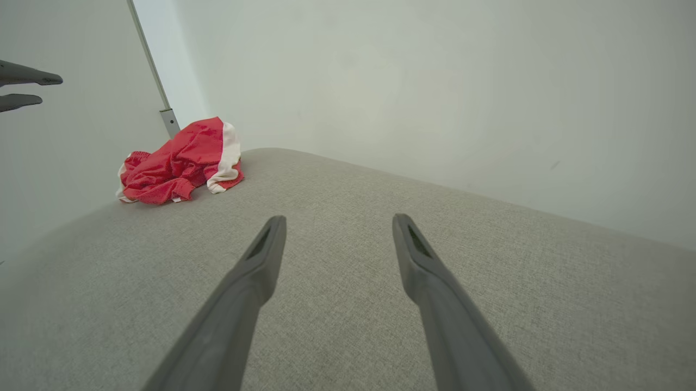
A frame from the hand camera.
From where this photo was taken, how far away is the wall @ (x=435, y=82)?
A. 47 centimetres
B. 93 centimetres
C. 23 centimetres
A. 47 centimetres
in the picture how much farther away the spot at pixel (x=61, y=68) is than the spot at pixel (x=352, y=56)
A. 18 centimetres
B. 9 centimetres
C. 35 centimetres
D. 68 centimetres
A. 18 centimetres
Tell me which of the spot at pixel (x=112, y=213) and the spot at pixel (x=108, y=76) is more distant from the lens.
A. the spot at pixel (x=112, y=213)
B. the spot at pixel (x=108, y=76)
B. the spot at pixel (x=108, y=76)
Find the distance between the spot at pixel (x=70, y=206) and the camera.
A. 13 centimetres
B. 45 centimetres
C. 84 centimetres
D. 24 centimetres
C. 84 centimetres
